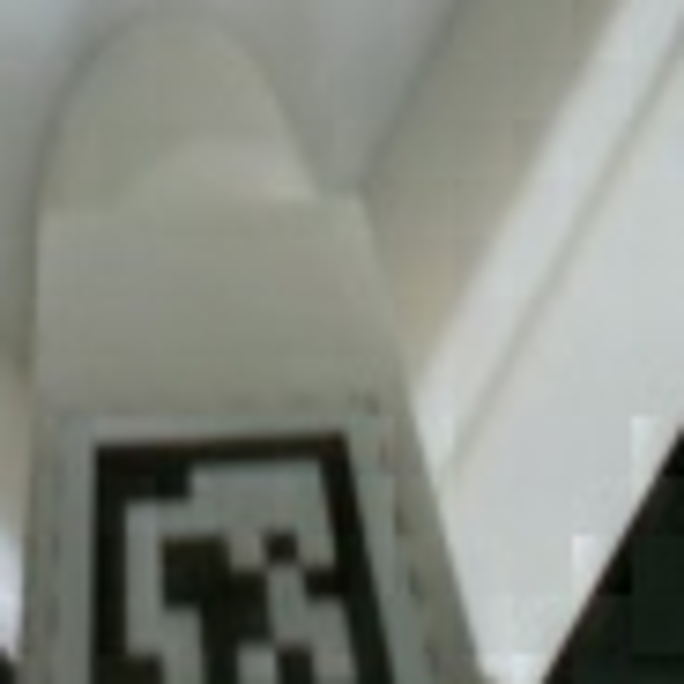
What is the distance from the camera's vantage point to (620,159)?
136 mm

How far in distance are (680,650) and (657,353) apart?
58 millimetres

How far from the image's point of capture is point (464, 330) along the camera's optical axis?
0.136 m

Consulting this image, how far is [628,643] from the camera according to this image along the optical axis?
0.188 meters

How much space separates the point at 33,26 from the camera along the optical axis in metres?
0.133

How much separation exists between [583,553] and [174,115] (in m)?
0.056

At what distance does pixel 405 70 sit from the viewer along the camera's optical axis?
0.149m

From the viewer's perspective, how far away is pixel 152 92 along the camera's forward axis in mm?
131

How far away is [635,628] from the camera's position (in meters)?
0.187

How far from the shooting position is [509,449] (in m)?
0.140

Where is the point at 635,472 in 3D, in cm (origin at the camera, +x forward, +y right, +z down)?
(14.4, 3.3, 0.8)

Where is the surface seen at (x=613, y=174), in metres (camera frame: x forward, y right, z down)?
(0.136, 0.030, -0.011)

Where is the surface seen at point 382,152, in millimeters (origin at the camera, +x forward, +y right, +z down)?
(151, 5, -14)

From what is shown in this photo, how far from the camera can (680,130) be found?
0.136m
